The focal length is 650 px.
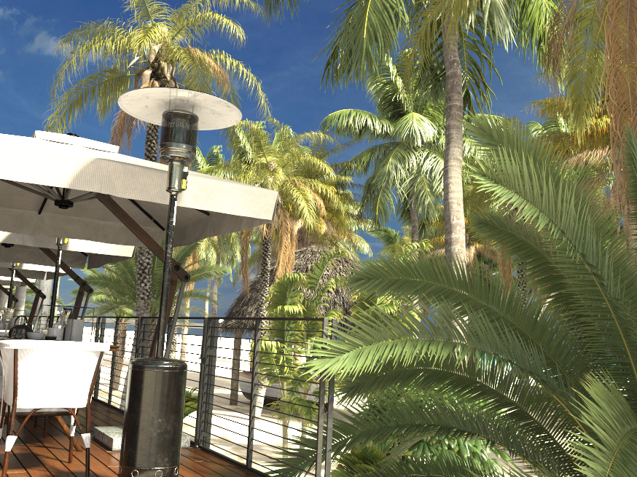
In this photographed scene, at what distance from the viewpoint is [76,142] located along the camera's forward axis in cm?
471

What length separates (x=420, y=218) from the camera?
103 ft

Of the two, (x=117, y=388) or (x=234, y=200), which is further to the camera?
(x=117, y=388)

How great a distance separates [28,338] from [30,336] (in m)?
0.02

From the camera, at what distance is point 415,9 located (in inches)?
564

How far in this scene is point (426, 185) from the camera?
28.3 m

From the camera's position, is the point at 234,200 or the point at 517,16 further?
the point at 517,16

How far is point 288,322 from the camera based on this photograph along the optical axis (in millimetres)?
13057

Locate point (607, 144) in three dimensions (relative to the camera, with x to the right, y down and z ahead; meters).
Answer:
(7.66, -2.49, 17.07)

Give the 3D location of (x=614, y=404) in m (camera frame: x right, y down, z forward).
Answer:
(1.34, 0.75, 2.93)

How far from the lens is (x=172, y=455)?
3.36m

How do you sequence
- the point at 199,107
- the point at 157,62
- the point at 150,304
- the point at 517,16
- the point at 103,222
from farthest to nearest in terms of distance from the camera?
1. the point at 150,304
2. the point at 157,62
3. the point at 517,16
4. the point at 103,222
5. the point at 199,107

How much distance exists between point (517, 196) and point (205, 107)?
6.03 feet

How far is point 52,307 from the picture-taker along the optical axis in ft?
20.7

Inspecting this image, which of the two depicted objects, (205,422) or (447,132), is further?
(447,132)

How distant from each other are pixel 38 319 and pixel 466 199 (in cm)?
1353

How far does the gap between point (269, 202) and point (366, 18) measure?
27.1ft

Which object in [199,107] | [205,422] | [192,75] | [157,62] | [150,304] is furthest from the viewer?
[150,304]

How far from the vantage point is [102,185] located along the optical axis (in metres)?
3.88

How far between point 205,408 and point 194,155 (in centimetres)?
227

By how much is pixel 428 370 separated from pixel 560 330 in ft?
3.57

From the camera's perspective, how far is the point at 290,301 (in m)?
13.3

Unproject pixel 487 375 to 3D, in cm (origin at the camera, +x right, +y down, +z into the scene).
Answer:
(133, 107, 507)
